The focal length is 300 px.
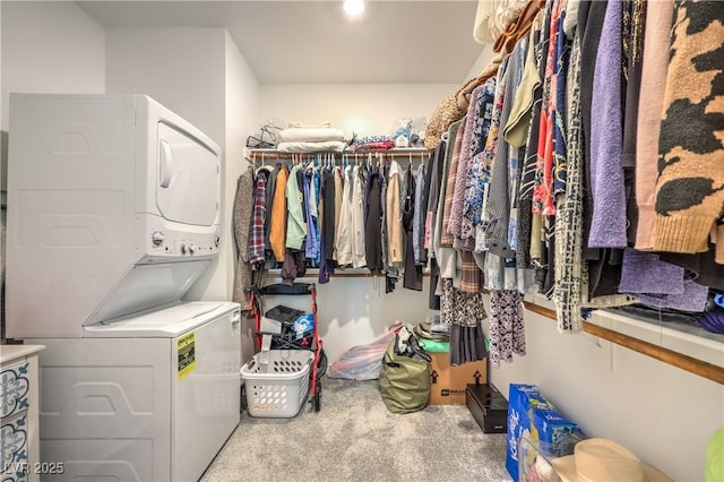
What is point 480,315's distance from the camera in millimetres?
1463

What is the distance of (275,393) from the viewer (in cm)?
195

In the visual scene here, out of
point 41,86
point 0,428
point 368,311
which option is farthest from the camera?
point 368,311

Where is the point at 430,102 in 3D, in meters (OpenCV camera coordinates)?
(0.64, -1.30, 2.80)

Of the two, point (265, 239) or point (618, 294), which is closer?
point (618, 294)

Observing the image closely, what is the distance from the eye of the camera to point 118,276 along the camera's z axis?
126cm

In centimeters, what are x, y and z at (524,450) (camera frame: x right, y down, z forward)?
(69, 89, 127)

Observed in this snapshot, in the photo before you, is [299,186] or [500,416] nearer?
[500,416]

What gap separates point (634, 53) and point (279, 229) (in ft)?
6.64

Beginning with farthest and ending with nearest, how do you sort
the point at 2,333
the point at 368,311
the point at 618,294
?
the point at 368,311, the point at 2,333, the point at 618,294

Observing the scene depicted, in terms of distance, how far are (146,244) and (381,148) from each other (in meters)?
1.73

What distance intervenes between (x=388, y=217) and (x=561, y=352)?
1288mm

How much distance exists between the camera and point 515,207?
793mm

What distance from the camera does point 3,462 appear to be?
3.35 ft

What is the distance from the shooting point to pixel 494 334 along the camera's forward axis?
122 centimetres

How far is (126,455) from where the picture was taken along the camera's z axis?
126cm

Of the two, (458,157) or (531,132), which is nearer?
(531,132)

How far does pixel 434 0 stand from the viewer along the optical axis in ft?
6.08

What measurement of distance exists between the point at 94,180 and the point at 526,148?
1640 mm

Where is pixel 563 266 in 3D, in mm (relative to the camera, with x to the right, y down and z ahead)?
(402, 51, 594)

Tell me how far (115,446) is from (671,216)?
192cm

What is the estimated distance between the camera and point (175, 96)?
205 cm

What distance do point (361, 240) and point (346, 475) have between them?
4.58 feet
